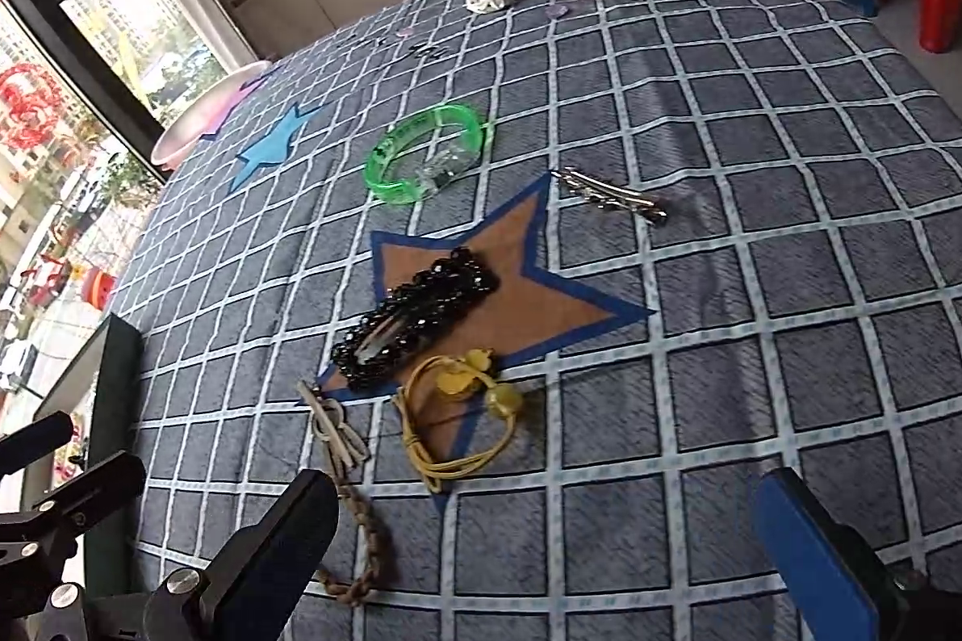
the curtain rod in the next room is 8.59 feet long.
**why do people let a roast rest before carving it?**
resting helps the meat hold on to its juices when it's cut.

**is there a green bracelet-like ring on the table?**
yes, there is

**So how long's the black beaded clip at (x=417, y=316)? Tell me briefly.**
Roughly 80 mm at its longest.

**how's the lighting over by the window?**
it's very bright there, with the view outside looking washed out.

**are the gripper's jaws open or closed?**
they're open, with a wide gap between them.

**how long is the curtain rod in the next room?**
8.59 feet

